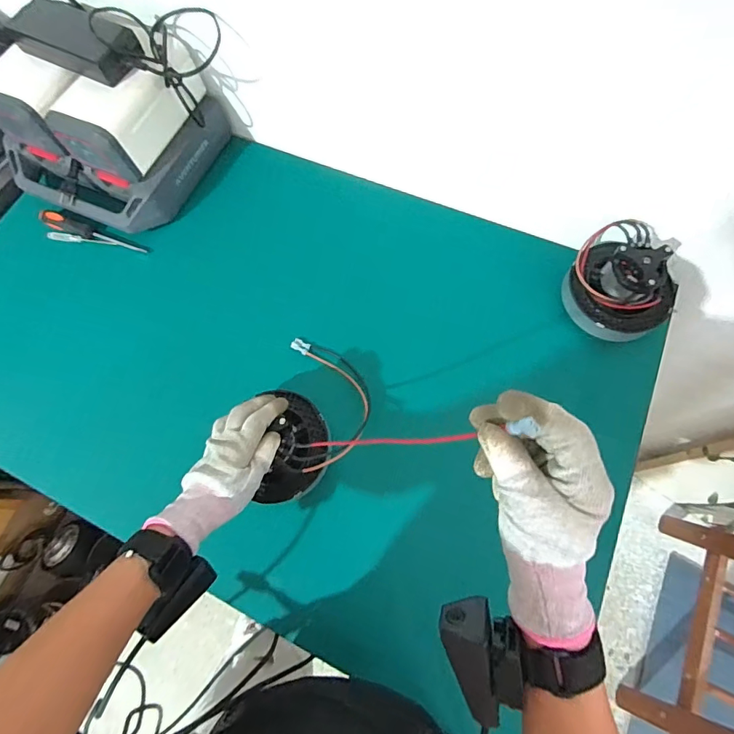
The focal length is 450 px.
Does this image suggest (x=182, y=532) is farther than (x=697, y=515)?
No

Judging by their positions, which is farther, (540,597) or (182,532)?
(182,532)

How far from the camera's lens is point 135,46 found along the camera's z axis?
1.833 ft

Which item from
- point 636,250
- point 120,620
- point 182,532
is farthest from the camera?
point 636,250

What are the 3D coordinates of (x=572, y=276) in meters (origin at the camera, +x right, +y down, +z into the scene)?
(0.271, -0.122, 0.578)

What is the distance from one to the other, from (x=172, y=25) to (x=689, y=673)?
1.49m

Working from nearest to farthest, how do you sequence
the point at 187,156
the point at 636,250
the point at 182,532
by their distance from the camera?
the point at 182,532 < the point at 636,250 < the point at 187,156

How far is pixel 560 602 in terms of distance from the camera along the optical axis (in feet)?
0.89

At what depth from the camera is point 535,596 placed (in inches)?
10.84

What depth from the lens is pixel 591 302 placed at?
56.4cm

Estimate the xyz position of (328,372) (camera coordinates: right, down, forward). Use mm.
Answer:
(-53, 4, 628)

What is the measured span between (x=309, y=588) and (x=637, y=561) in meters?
1.05

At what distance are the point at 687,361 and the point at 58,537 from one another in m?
1.49

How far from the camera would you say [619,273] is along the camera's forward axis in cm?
52.3

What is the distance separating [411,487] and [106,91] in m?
0.64

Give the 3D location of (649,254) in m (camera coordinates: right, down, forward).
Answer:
(0.327, -0.131, 0.505)

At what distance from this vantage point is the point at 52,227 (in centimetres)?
69.4

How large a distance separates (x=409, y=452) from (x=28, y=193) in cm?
73.5

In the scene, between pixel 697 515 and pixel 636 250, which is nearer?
pixel 636 250

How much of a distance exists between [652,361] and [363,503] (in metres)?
0.40

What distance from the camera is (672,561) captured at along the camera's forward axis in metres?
1.20

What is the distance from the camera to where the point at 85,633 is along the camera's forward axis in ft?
1.07

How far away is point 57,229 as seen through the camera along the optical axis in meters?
0.70
